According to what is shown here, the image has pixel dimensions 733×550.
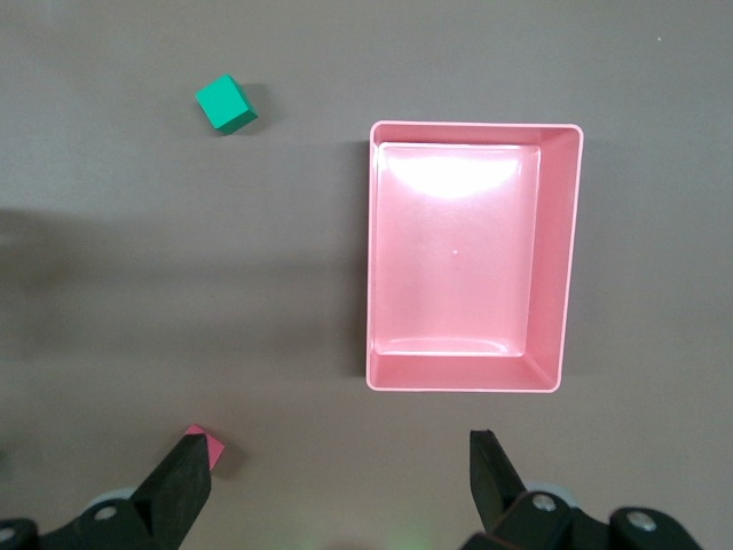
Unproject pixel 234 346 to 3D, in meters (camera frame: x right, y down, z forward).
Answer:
(-0.197, 0.102, 0.646)

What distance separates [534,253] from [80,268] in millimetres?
639

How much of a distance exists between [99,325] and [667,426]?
0.858 m

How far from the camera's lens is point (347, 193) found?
1.981ft

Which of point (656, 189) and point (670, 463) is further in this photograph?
point (670, 463)

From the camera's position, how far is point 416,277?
24.62 inches

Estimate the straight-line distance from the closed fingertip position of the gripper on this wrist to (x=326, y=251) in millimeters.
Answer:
467

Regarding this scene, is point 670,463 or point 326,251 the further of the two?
point 670,463

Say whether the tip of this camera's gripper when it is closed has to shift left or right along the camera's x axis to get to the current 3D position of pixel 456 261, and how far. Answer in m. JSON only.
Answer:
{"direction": "right", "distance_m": 0.132}

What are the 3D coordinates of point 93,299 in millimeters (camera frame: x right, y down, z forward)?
(-398, 33, 635)

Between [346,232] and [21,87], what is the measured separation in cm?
47.0

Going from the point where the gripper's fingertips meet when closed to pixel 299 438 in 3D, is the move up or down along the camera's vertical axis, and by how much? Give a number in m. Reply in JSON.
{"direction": "down", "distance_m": 0.185}

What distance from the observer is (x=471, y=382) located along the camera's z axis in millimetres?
572

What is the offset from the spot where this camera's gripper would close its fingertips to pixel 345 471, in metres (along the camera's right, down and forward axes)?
(-0.026, 0.240, 0.516)

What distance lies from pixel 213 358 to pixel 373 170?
1.192 ft

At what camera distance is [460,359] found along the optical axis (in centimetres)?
63.8

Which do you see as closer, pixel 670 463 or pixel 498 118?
pixel 498 118

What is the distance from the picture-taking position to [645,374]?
0.646 metres

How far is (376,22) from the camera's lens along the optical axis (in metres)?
0.564

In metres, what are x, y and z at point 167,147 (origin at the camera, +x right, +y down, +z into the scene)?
(-0.272, -0.175, 0.595)

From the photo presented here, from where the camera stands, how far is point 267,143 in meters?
0.593

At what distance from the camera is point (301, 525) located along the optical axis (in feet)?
2.292

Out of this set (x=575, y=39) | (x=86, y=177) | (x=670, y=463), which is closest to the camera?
(x=575, y=39)

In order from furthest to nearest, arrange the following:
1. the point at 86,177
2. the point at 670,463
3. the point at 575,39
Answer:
the point at 670,463, the point at 86,177, the point at 575,39

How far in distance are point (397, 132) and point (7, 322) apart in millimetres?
622

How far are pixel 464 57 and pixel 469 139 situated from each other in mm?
109

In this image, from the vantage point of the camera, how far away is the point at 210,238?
61.7cm
